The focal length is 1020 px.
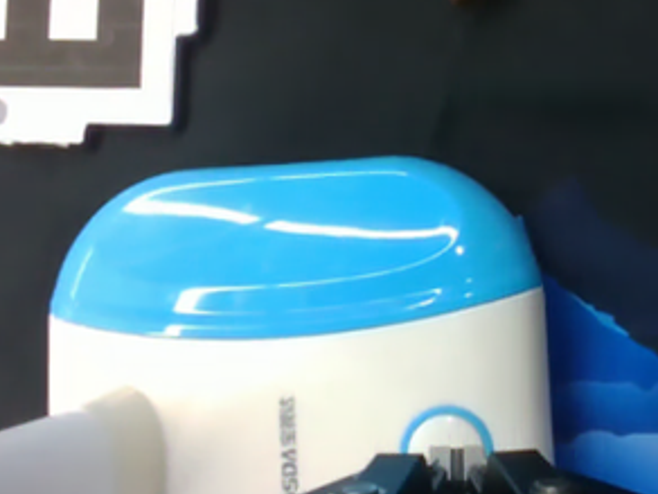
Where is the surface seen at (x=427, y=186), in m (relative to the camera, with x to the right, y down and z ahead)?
(0.029, -0.018, 0.306)

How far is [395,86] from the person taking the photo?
0.331 metres

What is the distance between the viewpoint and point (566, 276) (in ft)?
1.029

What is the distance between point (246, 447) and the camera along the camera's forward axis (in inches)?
12.20

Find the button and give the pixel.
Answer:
(447,429)

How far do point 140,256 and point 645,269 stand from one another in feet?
0.513

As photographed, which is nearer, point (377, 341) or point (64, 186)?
point (377, 341)

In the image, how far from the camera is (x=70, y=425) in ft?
0.961

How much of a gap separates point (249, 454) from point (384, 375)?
1.82 inches

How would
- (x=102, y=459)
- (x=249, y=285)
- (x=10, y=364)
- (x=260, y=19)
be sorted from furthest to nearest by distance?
(x=10, y=364) → (x=260, y=19) → (x=249, y=285) → (x=102, y=459)

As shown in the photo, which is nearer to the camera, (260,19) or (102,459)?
(102,459)

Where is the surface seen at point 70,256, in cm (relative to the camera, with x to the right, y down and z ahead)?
(-8.1, 0.2, 34.0)

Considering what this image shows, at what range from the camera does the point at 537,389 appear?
0.298 m

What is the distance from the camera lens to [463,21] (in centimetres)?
32.4

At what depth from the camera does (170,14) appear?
35.2 centimetres

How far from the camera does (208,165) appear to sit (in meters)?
0.350

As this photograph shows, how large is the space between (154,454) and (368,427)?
6.3 centimetres

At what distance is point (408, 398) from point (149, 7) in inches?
6.32
